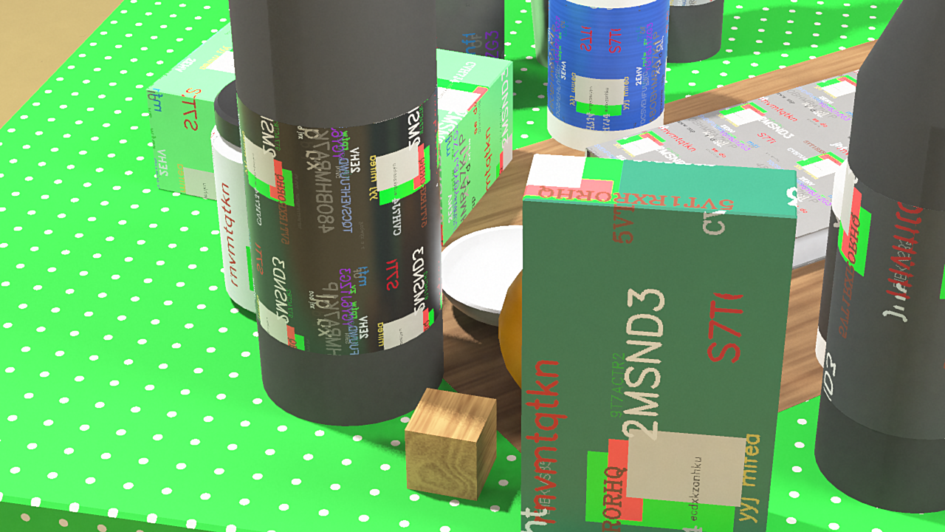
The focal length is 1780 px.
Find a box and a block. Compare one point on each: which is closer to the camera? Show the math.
Box: pixel (652, 343), depth ≈ 69.1 cm
Block: pixel (451, 444), depth ≈ 76.6 cm
Comparison: 69.1 < 76.6
Closer to the camera: box
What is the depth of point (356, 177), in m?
0.76
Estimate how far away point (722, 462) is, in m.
0.72
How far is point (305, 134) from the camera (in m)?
0.75
